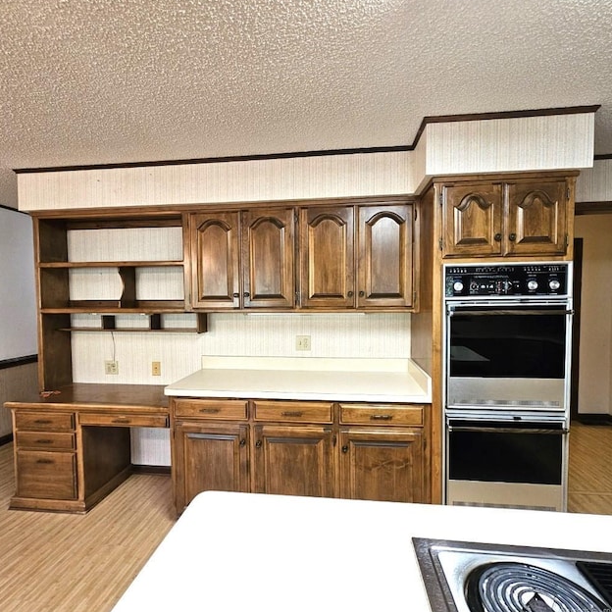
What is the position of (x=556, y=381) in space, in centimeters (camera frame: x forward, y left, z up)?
(205, -134, -40)

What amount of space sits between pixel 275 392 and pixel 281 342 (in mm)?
669

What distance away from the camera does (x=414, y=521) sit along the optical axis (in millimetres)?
955

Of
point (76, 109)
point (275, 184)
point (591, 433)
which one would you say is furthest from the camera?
point (591, 433)

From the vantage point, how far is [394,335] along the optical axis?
2.88m

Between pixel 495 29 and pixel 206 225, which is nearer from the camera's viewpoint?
pixel 495 29

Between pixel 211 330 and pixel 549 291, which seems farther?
pixel 211 330

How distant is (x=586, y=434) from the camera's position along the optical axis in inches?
156

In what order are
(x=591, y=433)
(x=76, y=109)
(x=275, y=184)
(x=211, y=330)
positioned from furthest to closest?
1. (x=591, y=433)
2. (x=211, y=330)
3. (x=275, y=184)
4. (x=76, y=109)

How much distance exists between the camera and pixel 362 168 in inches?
96.4

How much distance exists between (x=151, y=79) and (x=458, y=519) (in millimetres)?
1973

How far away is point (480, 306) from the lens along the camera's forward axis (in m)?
2.07

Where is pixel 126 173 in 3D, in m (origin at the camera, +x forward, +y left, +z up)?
(2.66, 1.25, 0.92)

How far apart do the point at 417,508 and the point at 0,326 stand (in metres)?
4.38

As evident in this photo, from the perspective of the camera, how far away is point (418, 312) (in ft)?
8.20

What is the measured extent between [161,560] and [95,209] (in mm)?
2558

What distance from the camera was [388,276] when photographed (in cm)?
252

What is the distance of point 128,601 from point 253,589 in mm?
221

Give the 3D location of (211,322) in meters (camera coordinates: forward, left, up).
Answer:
(3.04, 0.75, -0.13)

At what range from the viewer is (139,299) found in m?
3.07

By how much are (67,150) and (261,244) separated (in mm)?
1349

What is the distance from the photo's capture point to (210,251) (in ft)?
8.79

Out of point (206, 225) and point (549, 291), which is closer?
point (549, 291)
